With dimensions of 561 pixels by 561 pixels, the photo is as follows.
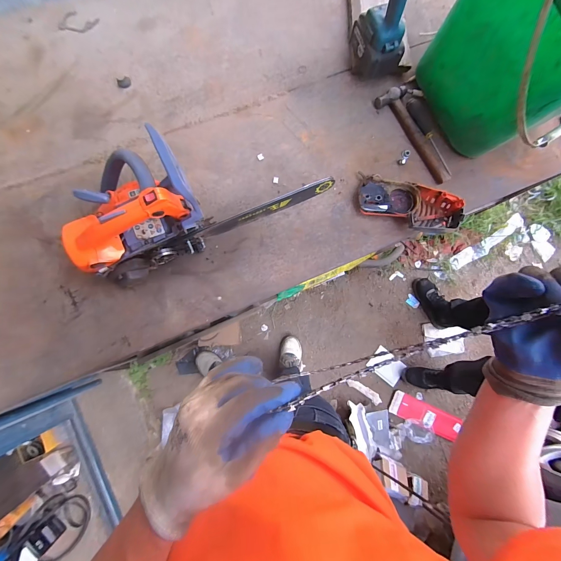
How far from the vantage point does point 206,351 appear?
1.33 meters

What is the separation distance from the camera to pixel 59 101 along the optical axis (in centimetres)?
58.6

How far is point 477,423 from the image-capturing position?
0.33 metres

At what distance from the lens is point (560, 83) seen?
1.371 feet

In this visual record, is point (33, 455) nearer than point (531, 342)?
No

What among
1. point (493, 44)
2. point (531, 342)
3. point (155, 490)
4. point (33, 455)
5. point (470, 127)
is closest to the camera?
point (155, 490)

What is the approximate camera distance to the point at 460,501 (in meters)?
0.35

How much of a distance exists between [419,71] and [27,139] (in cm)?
87.0

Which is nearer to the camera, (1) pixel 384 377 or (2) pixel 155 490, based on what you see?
(2) pixel 155 490

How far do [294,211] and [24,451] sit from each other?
141.9cm

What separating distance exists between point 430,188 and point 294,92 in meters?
0.38

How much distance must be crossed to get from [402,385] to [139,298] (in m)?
1.34

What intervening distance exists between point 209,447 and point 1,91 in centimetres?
83.4

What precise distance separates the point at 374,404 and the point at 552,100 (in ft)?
4.31

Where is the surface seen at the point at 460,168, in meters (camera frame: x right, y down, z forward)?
(0.421, -0.262, 0.637)

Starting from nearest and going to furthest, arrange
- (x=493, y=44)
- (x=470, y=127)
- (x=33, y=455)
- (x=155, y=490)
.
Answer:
(x=155, y=490) → (x=493, y=44) → (x=470, y=127) → (x=33, y=455)

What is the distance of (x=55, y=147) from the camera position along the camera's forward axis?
0.57 metres

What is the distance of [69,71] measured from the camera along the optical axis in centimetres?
59.6

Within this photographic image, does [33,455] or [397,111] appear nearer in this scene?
[397,111]

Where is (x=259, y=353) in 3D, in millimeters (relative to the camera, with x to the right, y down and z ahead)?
(-109, 371, 1389)

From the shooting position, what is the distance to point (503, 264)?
5.136 ft

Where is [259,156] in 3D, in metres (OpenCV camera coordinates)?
(-0.046, -0.274, 0.600)

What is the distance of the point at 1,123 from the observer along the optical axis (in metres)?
0.57
